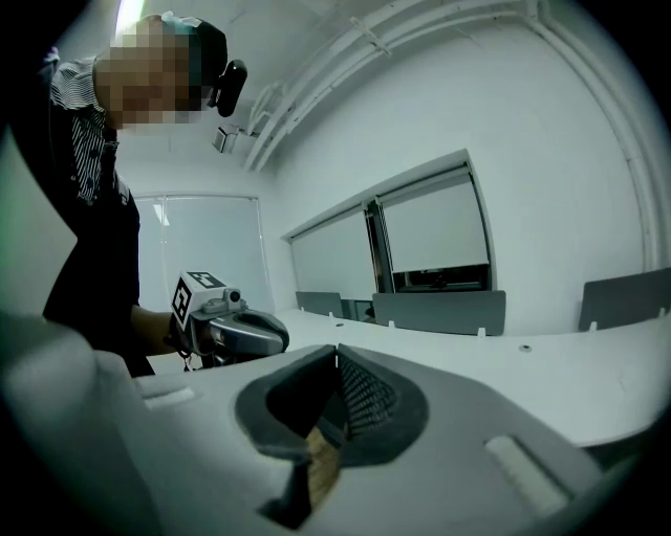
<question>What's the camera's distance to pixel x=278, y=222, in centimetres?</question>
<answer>209.9</answer>
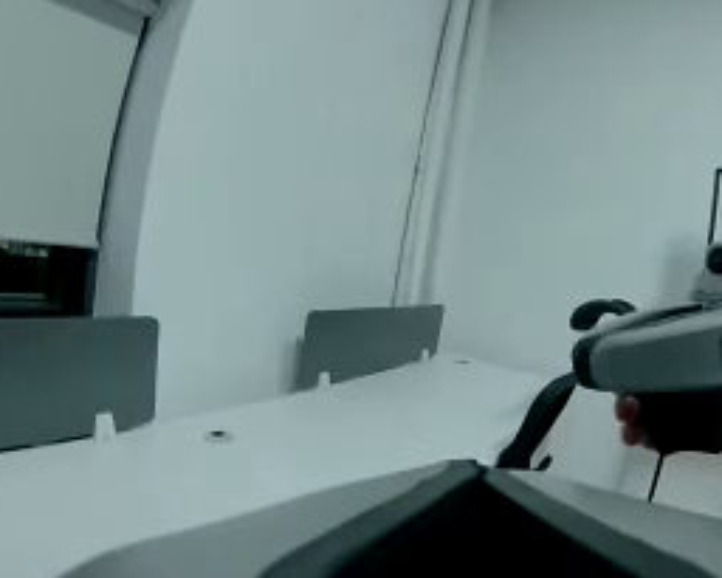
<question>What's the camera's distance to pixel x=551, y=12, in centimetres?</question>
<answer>167.7</answer>
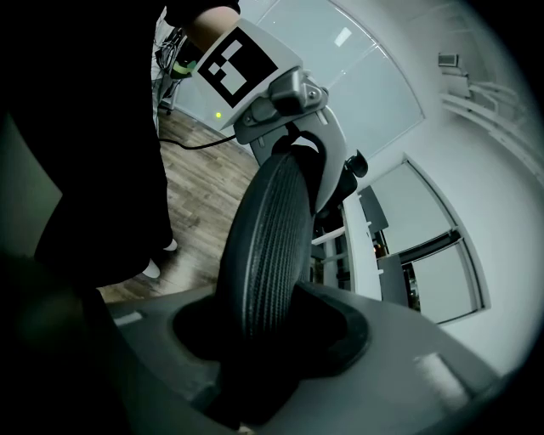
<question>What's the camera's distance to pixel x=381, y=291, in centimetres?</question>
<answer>93.1</answer>
